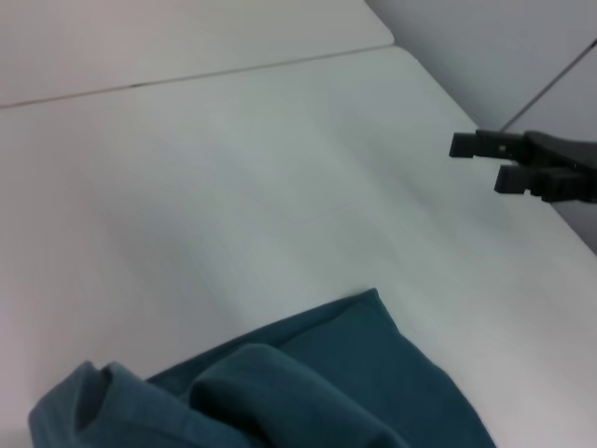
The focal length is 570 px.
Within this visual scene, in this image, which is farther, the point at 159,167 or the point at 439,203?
the point at 439,203

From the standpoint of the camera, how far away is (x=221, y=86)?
1.989 feet

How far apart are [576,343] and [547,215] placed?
7.85 inches

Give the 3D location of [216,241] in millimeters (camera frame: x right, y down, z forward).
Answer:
(-64, 11, 481)

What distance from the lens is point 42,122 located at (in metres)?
0.47

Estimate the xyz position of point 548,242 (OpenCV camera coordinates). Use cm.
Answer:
(32.6, 1.8, 73.1)

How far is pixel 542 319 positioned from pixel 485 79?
14.69 inches

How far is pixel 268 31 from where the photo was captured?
28.10 inches

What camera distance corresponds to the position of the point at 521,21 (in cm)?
76.9

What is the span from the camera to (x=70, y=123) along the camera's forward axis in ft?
1.58

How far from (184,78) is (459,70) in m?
0.46

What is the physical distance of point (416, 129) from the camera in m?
0.74

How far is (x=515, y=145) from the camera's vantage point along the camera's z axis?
0.46 metres

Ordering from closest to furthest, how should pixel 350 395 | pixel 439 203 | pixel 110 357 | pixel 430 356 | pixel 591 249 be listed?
pixel 110 357 → pixel 350 395 → pixel 430 356 → pixel 439 203 → pixel 591 249

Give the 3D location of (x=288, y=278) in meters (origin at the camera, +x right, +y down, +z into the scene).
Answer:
(-0.003, 0.044, 0.494)

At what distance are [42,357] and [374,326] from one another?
0.26 metres

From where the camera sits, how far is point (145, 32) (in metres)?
0.60

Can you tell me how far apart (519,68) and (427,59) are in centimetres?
14.2

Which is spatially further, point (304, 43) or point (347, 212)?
point (304, 43)

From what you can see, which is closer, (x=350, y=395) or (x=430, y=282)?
(x=350, y=395)

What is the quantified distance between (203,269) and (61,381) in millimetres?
139

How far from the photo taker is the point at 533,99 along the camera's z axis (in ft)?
2.60

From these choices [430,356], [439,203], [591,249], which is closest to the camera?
[430,356]
